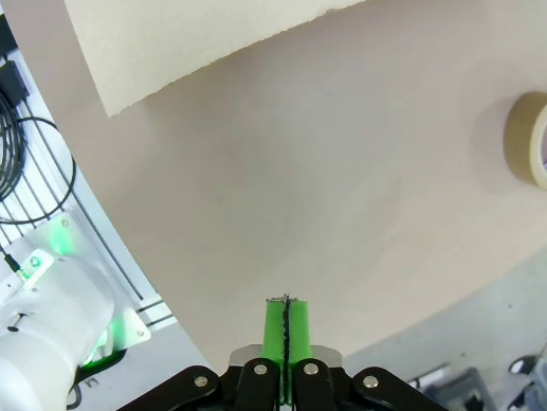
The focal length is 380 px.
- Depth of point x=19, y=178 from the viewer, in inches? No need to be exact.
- The depth is 18 in.
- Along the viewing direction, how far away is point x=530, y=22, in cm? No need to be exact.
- Roughly 34 cm from the viewpoint.
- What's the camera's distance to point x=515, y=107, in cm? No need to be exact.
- Roughly 36 cm.
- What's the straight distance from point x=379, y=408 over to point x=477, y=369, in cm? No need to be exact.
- Somewhere around 207 cm.
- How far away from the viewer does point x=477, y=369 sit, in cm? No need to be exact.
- Its depth is about 169 cm.
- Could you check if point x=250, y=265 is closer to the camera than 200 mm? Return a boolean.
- false
